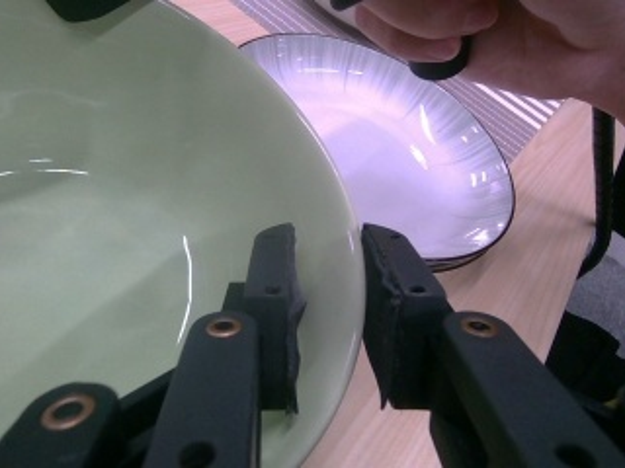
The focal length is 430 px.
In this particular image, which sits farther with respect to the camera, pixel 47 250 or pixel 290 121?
pixel 47 250

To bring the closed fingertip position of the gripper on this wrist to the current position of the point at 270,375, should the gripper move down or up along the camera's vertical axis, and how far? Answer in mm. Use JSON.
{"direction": "down", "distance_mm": 18}

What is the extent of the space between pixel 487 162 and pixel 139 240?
0.21 meters

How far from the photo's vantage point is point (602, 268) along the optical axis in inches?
58.88

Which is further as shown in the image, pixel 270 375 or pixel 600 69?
pixel 600 69

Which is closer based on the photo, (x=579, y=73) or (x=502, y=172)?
(x=579, y=73)

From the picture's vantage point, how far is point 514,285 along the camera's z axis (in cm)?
26.1

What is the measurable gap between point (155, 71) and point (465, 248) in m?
0.16

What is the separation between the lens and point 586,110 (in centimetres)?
47.7

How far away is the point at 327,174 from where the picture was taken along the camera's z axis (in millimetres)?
113

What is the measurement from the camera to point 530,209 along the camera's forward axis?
318mm

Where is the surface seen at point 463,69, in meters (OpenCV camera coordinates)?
(0.059, -0.065, 0.170)

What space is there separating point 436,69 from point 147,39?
0.11 m

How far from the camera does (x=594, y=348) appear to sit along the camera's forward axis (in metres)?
0.42

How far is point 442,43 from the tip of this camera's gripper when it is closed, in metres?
0.09

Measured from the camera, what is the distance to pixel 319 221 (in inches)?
4.34

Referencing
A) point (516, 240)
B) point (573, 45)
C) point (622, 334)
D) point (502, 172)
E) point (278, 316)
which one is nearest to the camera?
point (278, 316)

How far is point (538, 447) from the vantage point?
4.8 centimetres

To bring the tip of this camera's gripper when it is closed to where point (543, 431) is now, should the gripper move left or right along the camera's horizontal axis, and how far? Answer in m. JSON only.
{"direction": "right", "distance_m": 0.024}

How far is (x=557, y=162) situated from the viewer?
37.7 cm

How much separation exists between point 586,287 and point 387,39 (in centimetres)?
152.7

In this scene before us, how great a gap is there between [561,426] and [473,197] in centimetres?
22.2

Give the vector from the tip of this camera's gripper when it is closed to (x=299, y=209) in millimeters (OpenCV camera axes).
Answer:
(-7, -14, 3)

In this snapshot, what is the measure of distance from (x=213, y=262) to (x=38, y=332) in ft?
0.20

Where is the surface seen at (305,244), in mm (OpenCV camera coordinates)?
(-2, 3, 111)

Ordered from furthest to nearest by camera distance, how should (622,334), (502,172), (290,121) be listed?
(622,334), (502,172), (290,121)

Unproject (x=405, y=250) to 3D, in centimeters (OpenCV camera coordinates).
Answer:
(2.0, 0.4, 9.4)
